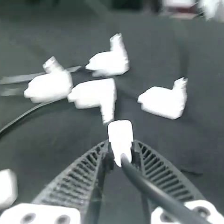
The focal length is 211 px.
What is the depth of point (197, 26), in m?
0.370
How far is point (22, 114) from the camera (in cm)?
26.8
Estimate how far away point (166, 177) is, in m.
0.091
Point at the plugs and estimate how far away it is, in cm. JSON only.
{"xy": [95, 93], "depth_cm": 27.0}
